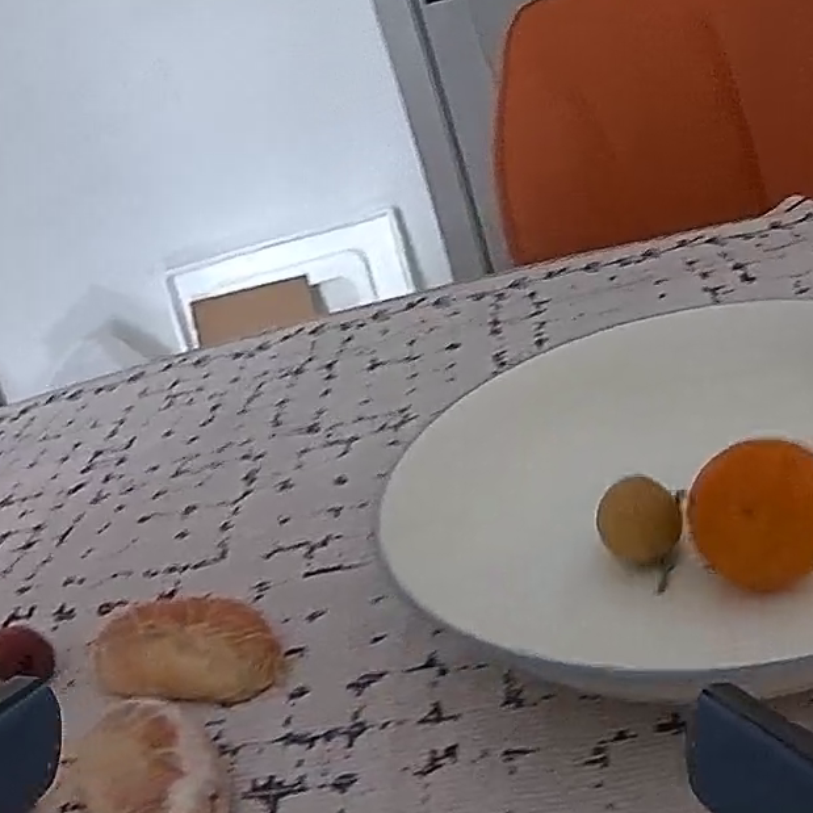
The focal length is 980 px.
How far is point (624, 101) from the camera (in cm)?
77.2
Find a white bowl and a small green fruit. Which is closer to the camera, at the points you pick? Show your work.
White bowl: at (801, 389), depth: about 32.6 cm
Small green fruit: at (640, 518), depth: about 28.2 cm
Depths: 28.2 < 32.6
Answer: small green fruit
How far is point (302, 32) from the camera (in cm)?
168.0
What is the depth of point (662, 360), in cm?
35.4
